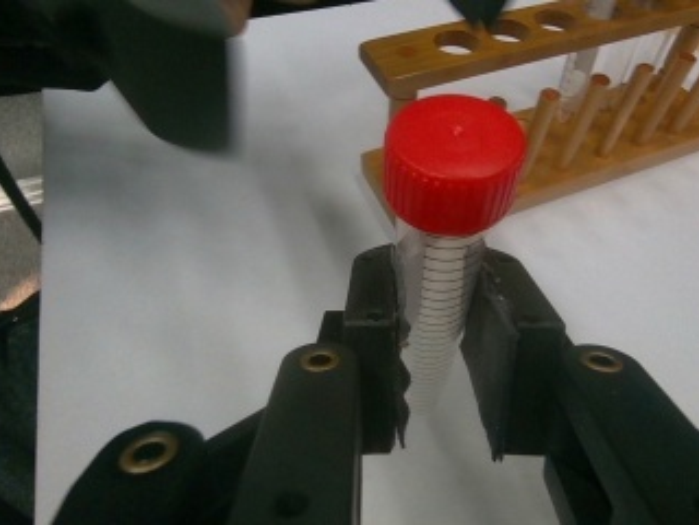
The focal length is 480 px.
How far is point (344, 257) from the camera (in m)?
0.26
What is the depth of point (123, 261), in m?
0.25
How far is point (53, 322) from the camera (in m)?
0.23
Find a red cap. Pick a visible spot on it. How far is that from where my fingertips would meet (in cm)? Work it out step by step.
Where the fingertips would meet: pixel (423, 289), depth ≈ 11.2 cm
Red cap: pixel (455, 136), depth ≈ 6.0 cm
Ahead = object depth - fingertip depth = 6.0 - 11.2 = -5.2 cm
Right of the fingertips ≈ 0.0 cm
Down from the fingertips ≈ -2.2 cm
Total distance = √(ahead² + right² + down²) = √((-5.2)² + 0.0² + (-2.2)²) = 5.6 cm
